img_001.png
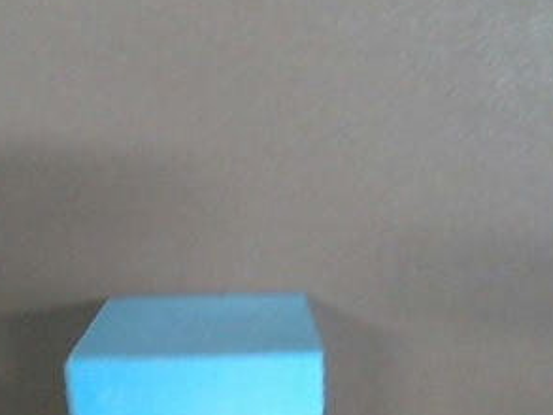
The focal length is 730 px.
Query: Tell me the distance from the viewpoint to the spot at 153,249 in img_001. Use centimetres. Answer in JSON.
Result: {"answer_cm": 22}
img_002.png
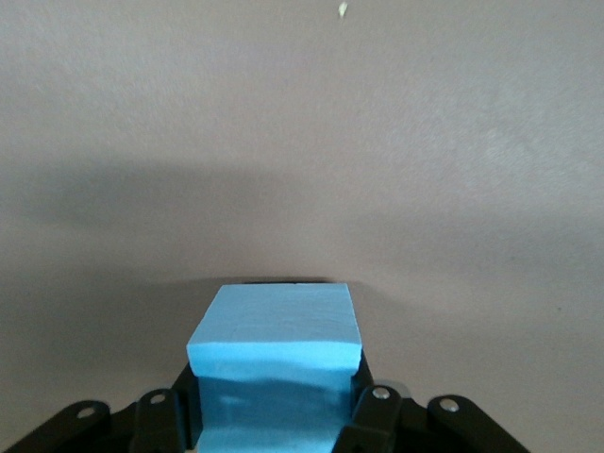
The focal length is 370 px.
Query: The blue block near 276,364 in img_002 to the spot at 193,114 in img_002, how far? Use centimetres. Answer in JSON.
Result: {"answer_cm": 12}
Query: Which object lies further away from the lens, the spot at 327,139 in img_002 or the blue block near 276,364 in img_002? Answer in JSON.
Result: {"answer": "spot at 327,139 in img_002"}
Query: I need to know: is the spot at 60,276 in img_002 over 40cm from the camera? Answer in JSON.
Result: {"answer": false}
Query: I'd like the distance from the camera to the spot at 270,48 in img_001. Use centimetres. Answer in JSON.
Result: {"answer_cm": 22}
